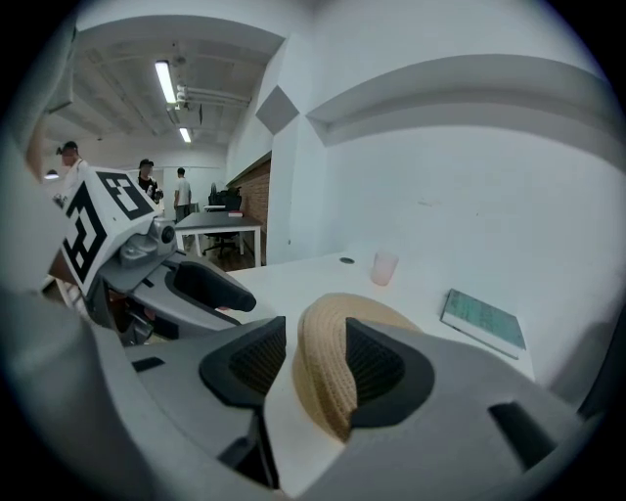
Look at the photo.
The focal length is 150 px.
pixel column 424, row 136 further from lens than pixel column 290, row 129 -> No
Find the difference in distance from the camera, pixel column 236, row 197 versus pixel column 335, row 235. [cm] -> 148.5
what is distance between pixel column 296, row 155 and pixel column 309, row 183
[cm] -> 17.0
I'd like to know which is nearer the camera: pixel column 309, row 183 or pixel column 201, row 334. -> pixel column 201, row 334
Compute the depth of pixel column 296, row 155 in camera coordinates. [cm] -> 71.2
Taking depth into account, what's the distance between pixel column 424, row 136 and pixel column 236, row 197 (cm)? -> 260.1
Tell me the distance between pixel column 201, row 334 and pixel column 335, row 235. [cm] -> 75.5
